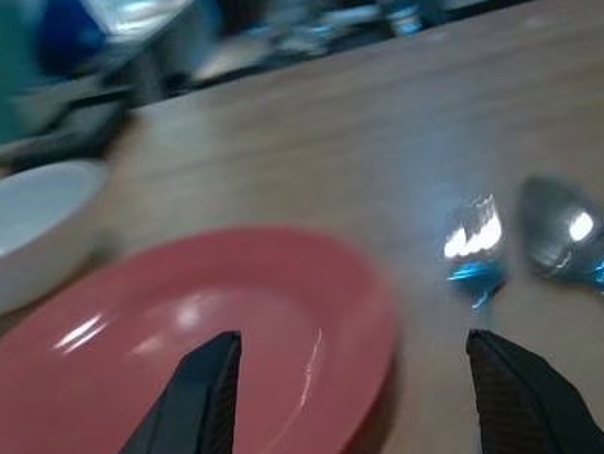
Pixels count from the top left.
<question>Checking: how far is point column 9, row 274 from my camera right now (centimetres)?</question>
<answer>Looks like 34.9cm.</answer>
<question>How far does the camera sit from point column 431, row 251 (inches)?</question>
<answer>The depth is 11.6in.</answer>
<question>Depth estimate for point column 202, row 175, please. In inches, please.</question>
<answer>Estimated at 19.2in.</answer>
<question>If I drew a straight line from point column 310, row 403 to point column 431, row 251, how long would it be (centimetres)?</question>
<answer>I'd say 11.3cm.</answer>
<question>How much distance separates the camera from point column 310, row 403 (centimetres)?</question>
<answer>That's 21.2cm.</answer>
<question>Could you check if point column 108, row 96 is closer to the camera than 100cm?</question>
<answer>Yes.</answer>
